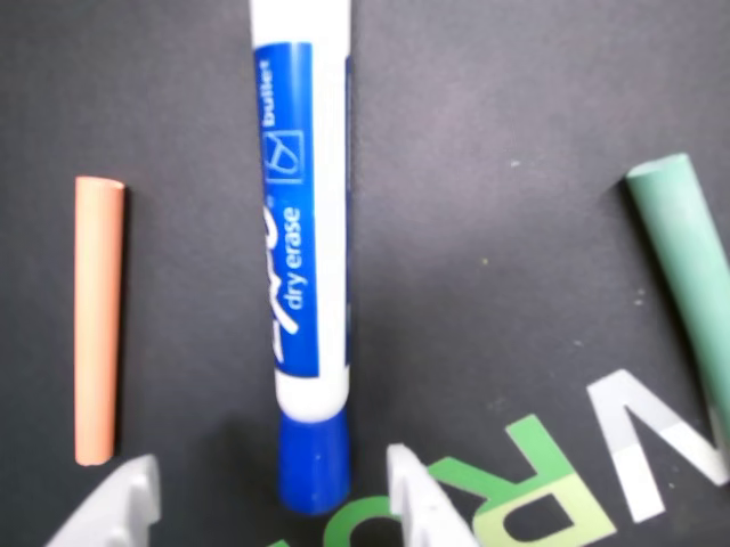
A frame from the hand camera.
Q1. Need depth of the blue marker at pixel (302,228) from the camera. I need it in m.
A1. 0.076 meters

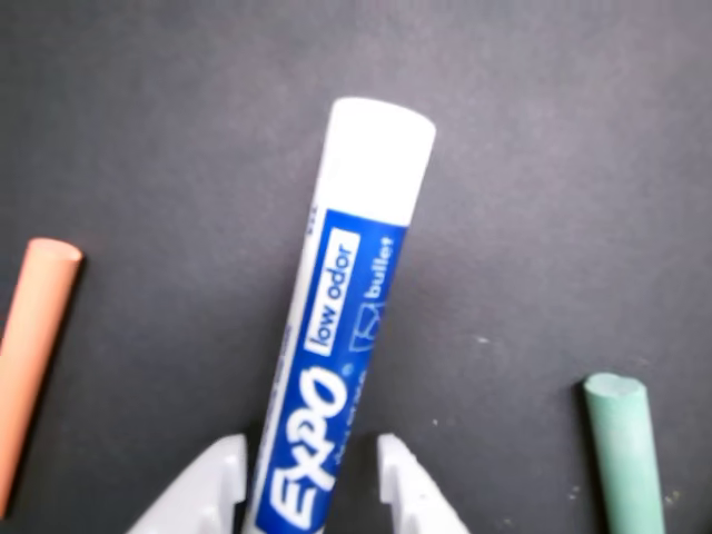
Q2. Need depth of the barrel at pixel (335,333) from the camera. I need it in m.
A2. 0.061 meters

